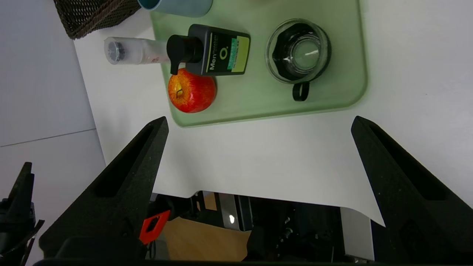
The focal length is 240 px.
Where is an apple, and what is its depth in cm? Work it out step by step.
Location: (191, 88)
Edge pixels: (168, 85), (213, 99)
Size in pixels = √((213 − 168)² + (99 − 85)²) = 47 px
Physical size ≈ 8.1 cm
Distance from the camera = focal length × physical size ÷ size in pixels = 240 × 8.1 ÷ 47 = 41.4 cm
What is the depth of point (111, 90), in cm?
65.9
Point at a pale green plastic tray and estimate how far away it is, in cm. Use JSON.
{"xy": [253, 97], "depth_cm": 39.4}
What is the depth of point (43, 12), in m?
0.696
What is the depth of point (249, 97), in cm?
39.9
